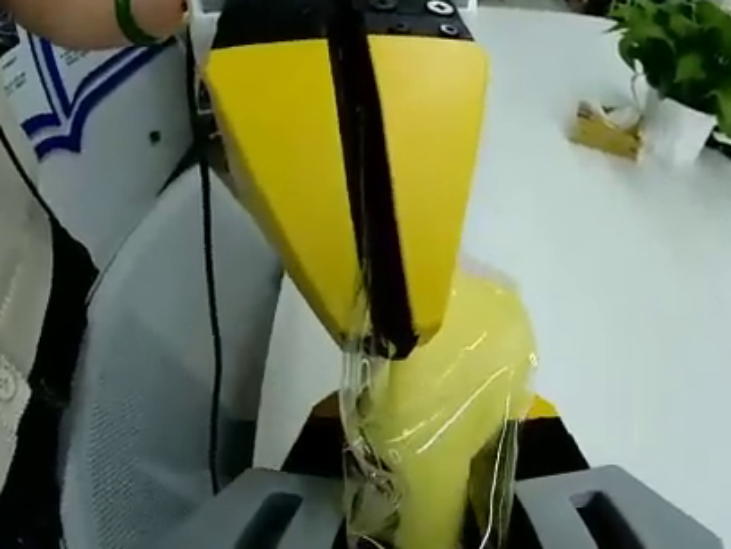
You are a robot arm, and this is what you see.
Q: I need to know which is nearer the camera, the plant at (703, 60) or the surface at (385, 232).
A: the surface at (385, 232)
Q: Can you tell how far the surface at (728, 26) is from the camera? No need to be exact. Spell it out.
A: eleven inches
Q: Is it the white table at (721, 239) or the surface at (634, 474) that's closer to the camera?
A: the surface at (634, 474)
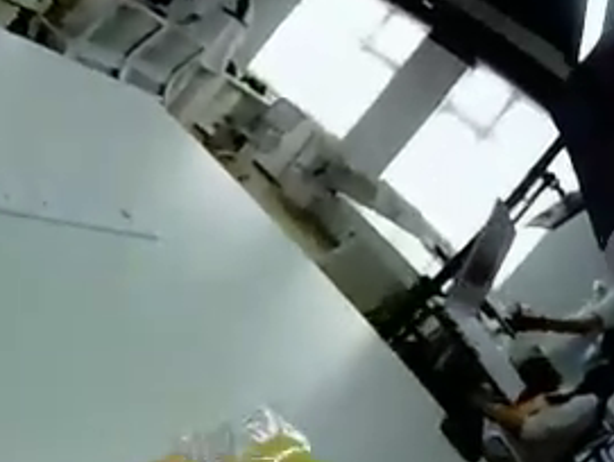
Q: I need to know which is nearer the camera, the surface at (284, 440) or the surface at (263, 121).
A: the surface at (284, 440)
Q: Can you tell how far the surface at (193, 80) is from the camera? No need to be exact. Spell it out.
A: one hundred forty-one inches
Q: Is it the surface at (293, 84) or the surface at (275, 370) that's closer to the camera?
A: the surface at (275, 370)
